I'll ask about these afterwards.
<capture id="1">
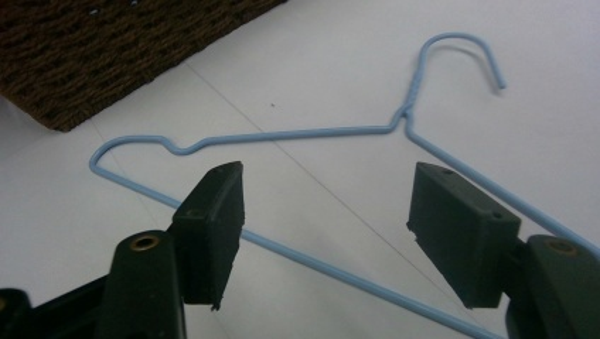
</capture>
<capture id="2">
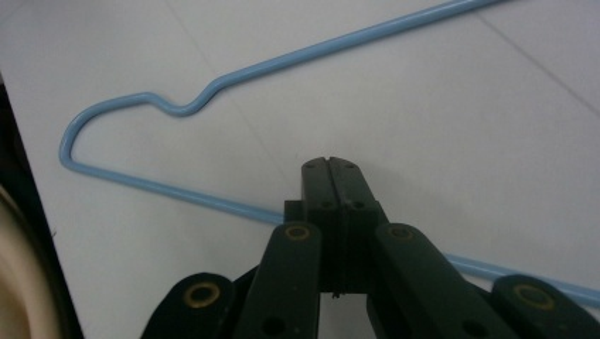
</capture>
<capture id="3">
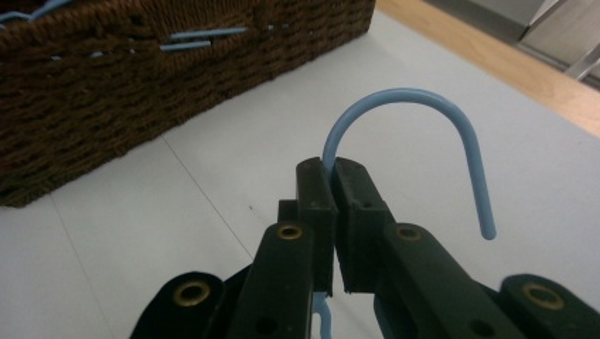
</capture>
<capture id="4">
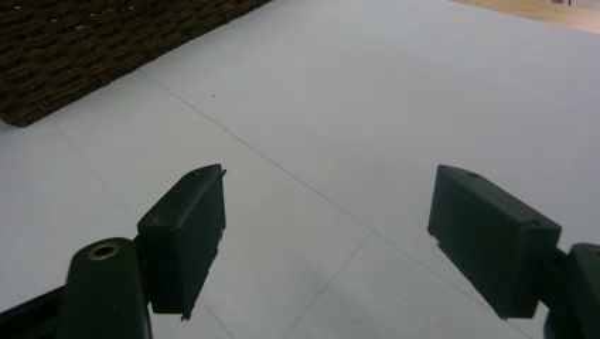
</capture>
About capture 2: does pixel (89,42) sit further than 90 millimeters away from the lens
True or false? True
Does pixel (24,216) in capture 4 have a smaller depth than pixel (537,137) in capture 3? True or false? True
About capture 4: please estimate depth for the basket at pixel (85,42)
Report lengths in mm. 271
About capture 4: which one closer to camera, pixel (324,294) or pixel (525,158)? pixel (324,294)
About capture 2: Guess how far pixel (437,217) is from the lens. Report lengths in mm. 101
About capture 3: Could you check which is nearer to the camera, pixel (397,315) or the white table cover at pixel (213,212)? pixel (397,315)
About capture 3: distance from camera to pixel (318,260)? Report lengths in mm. 78
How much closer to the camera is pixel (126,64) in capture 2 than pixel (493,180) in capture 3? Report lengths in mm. 93
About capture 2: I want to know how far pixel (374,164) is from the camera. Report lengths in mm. 111
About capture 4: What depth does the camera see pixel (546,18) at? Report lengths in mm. 345
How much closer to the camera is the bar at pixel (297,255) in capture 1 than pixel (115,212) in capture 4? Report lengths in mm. 37
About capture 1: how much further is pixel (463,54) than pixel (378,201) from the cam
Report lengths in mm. 53
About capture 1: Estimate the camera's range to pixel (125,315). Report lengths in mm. 49
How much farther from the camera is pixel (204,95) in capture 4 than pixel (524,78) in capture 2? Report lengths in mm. 175
